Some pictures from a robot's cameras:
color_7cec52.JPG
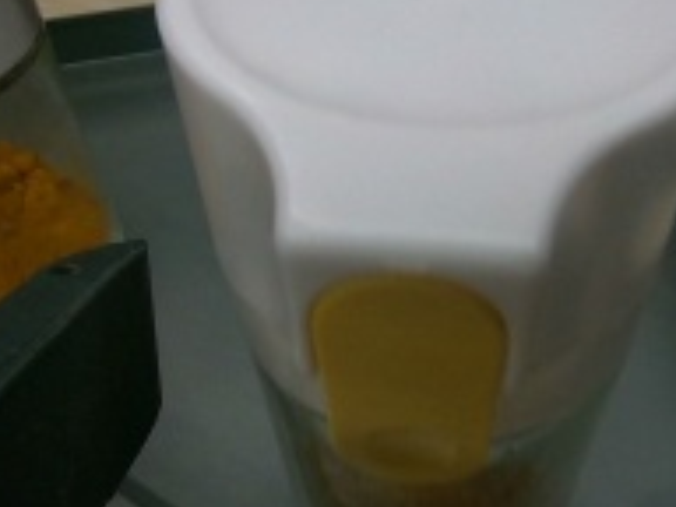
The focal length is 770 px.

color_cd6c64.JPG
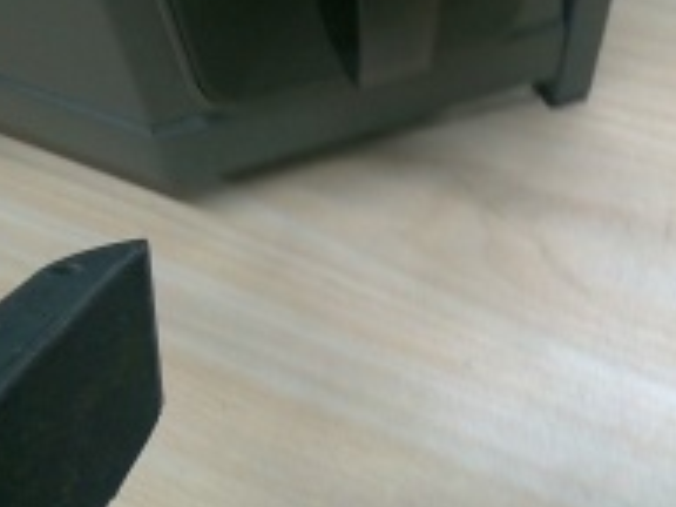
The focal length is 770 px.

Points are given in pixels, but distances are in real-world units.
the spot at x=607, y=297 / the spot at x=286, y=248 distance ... 59 mm
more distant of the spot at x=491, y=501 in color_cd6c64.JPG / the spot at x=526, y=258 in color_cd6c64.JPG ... The spot at x=526, y=258 in color_cd6c64.JPG
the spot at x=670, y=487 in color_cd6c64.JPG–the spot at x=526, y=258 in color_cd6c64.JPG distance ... 46 mm
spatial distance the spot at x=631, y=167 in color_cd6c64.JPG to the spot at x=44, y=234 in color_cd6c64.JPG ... 119 mm
